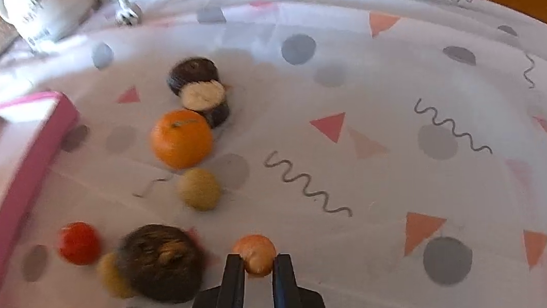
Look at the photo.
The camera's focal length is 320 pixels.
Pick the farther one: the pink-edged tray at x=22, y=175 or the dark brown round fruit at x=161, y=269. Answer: pink-edged tray
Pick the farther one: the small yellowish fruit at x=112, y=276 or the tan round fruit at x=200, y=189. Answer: tan round fruit
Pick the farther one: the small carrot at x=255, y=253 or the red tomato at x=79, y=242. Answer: red tomato
